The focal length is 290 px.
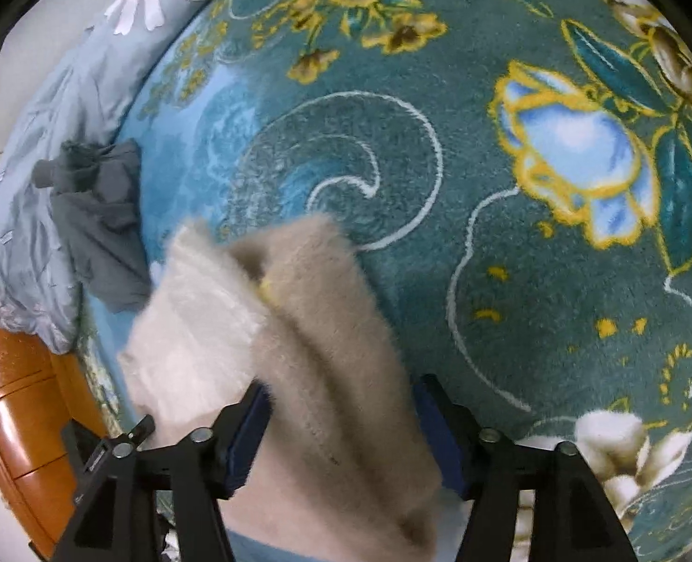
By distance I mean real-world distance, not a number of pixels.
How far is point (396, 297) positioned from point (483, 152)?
7.8 cm

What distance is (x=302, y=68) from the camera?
0.470 ft

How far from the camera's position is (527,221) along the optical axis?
0.101 metres

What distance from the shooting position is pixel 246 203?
0.564 ft

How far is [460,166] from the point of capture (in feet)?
0.366

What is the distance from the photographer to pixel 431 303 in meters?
0.126

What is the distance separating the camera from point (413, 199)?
125 mm

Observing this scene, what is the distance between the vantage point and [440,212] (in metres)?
0.120

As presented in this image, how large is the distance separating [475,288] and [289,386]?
3.42 inches

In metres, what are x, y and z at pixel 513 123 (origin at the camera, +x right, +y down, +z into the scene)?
(0.073, -0.070, 0.096)

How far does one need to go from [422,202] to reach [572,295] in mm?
79

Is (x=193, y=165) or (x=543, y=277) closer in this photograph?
(x=543, y=277)

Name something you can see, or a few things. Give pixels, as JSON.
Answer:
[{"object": "pale blue floral quilt", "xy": [43, 198]}]

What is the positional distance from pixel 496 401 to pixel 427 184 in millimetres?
106

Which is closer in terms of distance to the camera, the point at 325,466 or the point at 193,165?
the point at 325,466

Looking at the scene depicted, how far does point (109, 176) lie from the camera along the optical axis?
0.219 meters

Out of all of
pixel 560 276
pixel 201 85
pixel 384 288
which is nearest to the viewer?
pixel 560 276

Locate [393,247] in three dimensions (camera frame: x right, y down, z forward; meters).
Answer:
(0.022, -0.016, 0.131)
